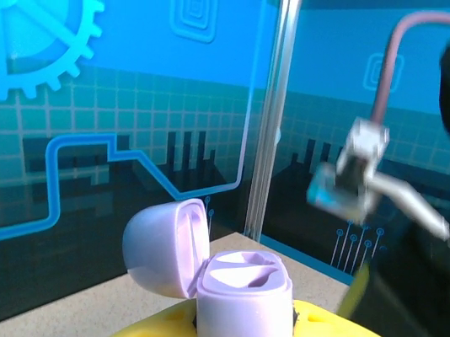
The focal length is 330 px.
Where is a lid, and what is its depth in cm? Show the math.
Pixel: (166, 242)
Endpoints: (162, 204), (170, 297)
Apparent span = sqrt((170 - 162)**2 + (297 - 204)**2) = 93 px
Real span ~ 2.1 cm
Depth = focal length * real span / apparent span = 330 * 2.1 / 93 = 7.5 cm
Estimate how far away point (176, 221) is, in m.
0.072
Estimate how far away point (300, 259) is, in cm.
90.0
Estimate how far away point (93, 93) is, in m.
0.530
